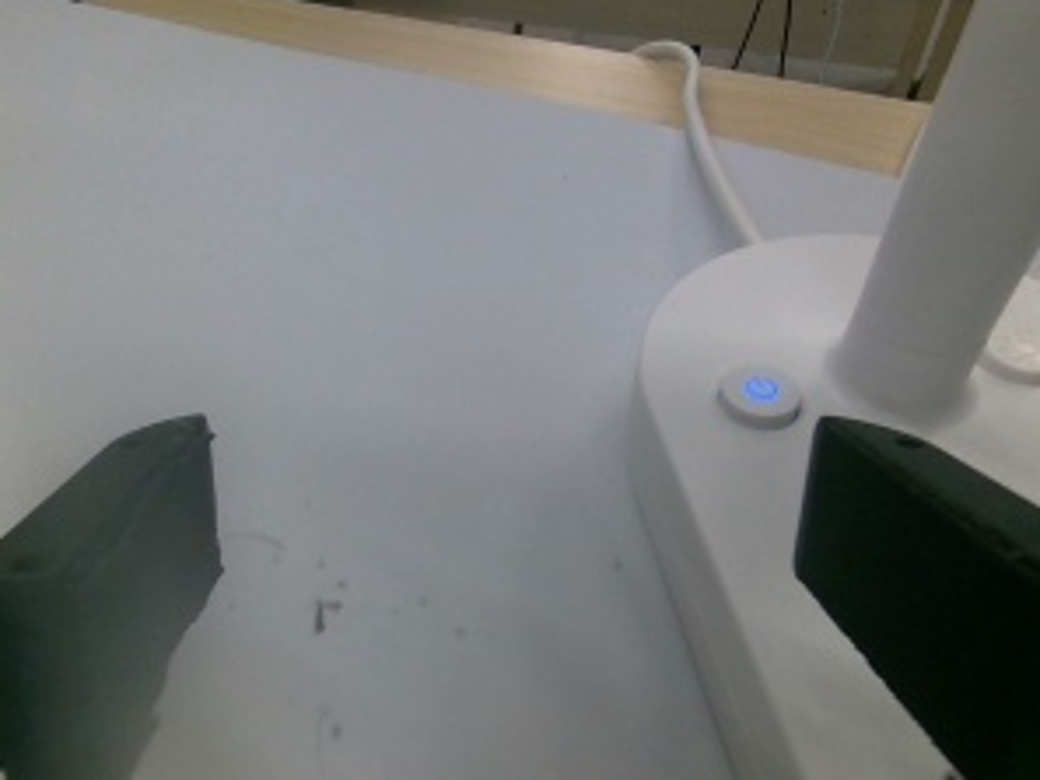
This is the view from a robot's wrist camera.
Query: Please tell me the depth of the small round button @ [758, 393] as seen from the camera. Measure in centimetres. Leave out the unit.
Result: 14.8
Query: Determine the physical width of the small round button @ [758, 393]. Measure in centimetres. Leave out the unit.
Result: 1.5
